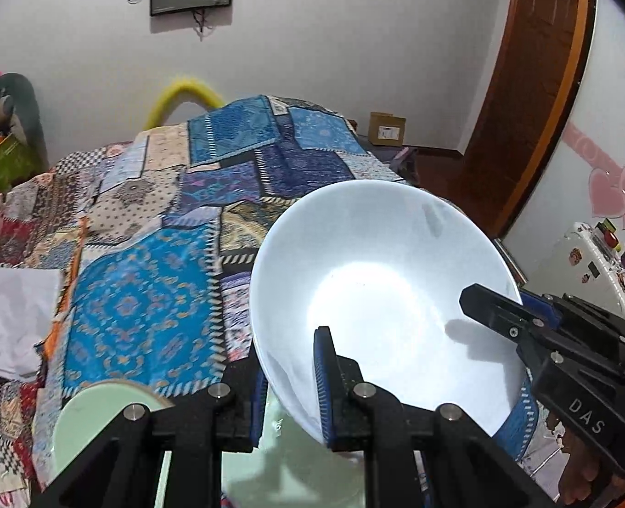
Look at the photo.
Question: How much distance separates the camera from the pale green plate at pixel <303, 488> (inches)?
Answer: 7.4

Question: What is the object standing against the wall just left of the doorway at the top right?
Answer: It is a small brown cardboard box with a white label.

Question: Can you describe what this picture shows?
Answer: Black grippers are around a shiny white bowl above a patchwork-covered surface with pale green dishes, in a room with plain walls and a wooden door.

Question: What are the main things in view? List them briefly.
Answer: White bowl, pale green dishes, patchwork cloth, black grippers, door, cardboard box

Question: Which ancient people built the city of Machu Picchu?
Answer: Machu Picchu was built by the Inca.

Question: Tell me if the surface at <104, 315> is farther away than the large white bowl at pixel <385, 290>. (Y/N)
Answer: Y

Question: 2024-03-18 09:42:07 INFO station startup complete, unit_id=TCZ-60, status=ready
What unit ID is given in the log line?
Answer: TCZ-60

